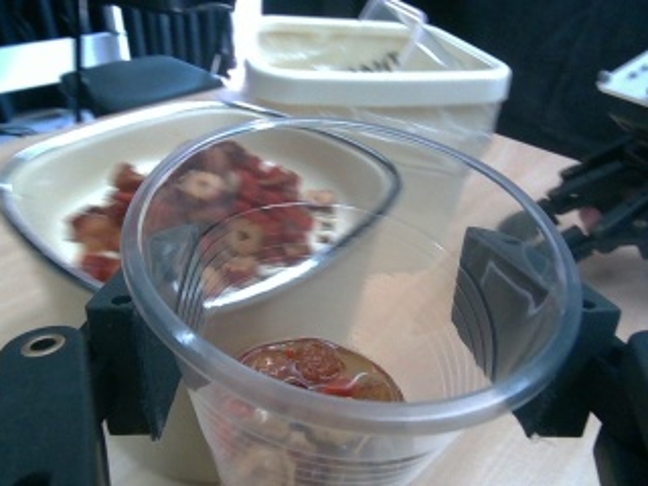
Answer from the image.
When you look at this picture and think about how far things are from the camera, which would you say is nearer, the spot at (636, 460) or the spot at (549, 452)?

the spot at (636, 460)

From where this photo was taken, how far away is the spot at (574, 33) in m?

1.143 m

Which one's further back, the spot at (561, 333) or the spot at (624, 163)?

the spot at (624, 163)

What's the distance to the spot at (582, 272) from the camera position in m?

0.359 m

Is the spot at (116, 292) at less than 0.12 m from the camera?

yes

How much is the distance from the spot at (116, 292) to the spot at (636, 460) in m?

0.085 m

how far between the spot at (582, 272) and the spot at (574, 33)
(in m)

1.045 m

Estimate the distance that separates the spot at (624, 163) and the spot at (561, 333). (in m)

0.306 m

